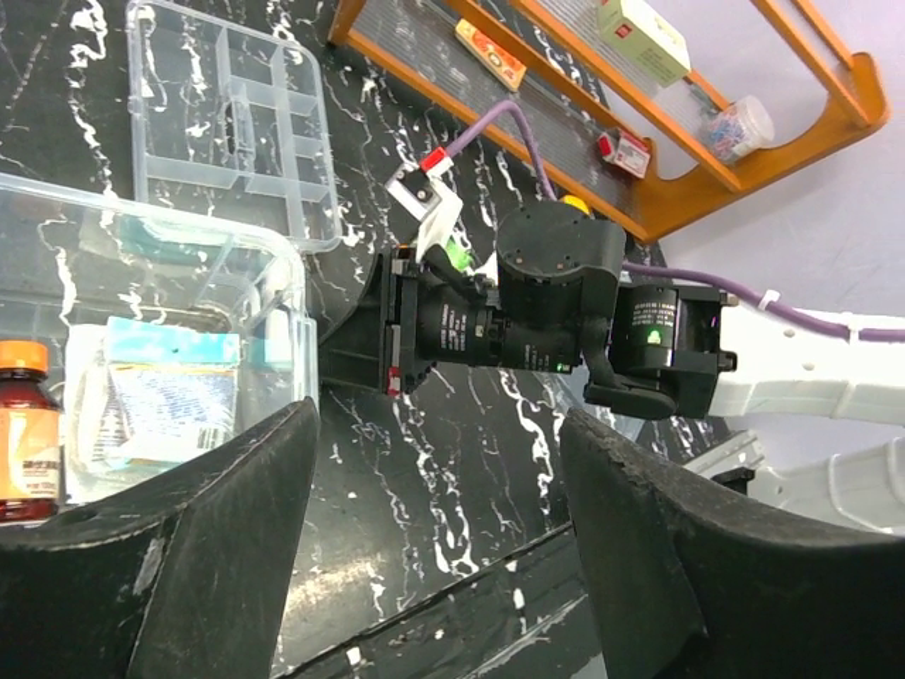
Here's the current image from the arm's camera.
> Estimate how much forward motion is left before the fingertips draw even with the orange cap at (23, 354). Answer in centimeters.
Approx. 10.9 centimeters.
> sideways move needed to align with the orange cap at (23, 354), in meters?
Left: 0.233 meters.
